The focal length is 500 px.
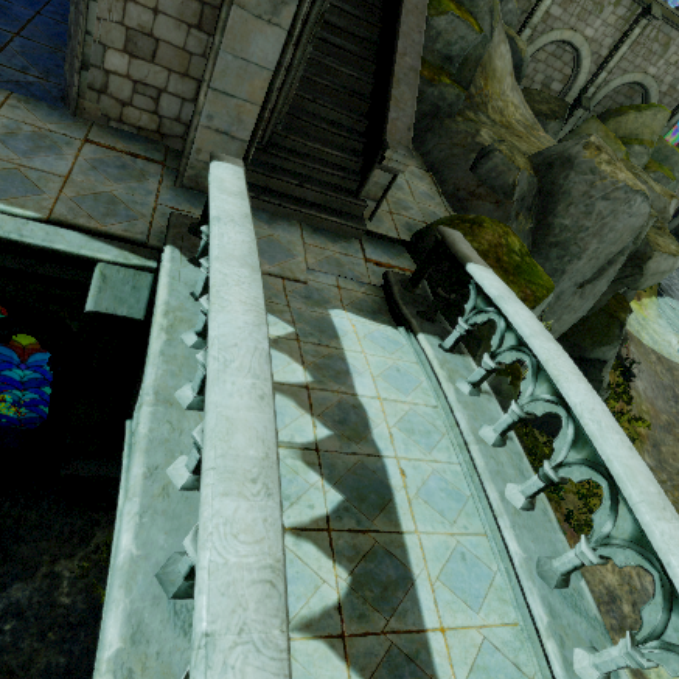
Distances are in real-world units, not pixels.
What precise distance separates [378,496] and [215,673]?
2.79 metres

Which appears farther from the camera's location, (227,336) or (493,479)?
(493,479)

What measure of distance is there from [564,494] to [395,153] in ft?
40.3

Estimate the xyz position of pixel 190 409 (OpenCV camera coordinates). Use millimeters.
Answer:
(-1176, 534, 4007)

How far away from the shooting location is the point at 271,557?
7.44 feet

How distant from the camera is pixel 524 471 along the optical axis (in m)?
5.18

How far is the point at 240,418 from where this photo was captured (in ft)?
8.73

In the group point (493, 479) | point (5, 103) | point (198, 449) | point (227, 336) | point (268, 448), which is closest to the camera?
point (268, 448)

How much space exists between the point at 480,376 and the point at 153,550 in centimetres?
373

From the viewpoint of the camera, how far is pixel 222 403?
8.80ft

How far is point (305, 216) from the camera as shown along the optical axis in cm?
777

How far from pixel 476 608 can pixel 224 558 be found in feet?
9.57

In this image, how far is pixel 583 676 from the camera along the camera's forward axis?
3.92m

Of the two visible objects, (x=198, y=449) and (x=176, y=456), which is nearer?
(x=198, y=449)

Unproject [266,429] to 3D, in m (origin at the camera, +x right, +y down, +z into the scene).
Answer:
(-0.38, 0.46, 2.69)

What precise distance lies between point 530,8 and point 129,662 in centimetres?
2566

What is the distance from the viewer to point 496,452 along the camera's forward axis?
520 centimetres

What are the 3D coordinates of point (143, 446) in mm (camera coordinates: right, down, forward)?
(-1392, 746, 3643)

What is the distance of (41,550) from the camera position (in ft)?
28.5

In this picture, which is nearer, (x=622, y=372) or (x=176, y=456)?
(x=176, y=456)

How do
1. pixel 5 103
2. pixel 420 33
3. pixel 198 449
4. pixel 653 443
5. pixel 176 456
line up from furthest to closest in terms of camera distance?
pixel 653 443
pixel 420 33
pixel 5 103
pixel 176 456
pixel 198 449

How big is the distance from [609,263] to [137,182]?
414 inches

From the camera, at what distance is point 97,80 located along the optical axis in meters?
6.75
